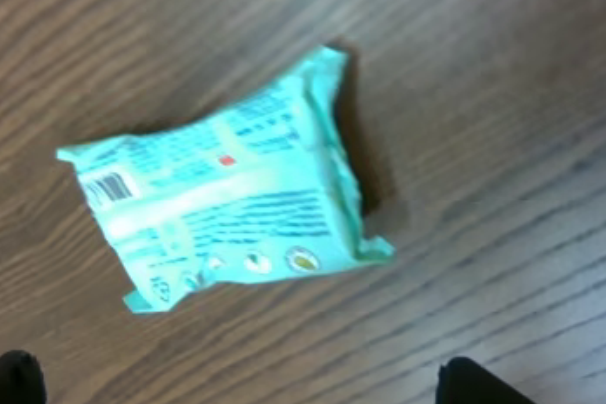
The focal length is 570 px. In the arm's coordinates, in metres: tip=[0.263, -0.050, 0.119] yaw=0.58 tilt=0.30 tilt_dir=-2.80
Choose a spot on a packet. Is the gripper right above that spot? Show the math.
Packet: pixel (225, 199)
Going straight down, the gripper lands at: (340, 187)
Error right in the picture ≈ -0.041 m
Error up in the picture ≈ -0.011 m
Picture right, in the arm's axes = (cos(yaw), sin(yaw)) = (cos(0.58), sin(0.58)) = (0.836, 0.548)
Picture up, in the arm's axes = (-sin(yaw), cos(yaw)) = (-0.548, 0.836)
Move = error right × picture right + error up × picture up = -0.041 × (0.836, 0.548) + (-0.011) × (-0.548, 0.836) = (-0.028, -0.032) m
Target = tip + move = (0.263, -0.050) + (-0.028, -0.032) = (0.235, -0.082) m
Length of the move = √((-0.028)² + (-0.032)²) = 0.043 m
Lined up (within 0.02 m)? 0.043 ≥ 0.02, so no
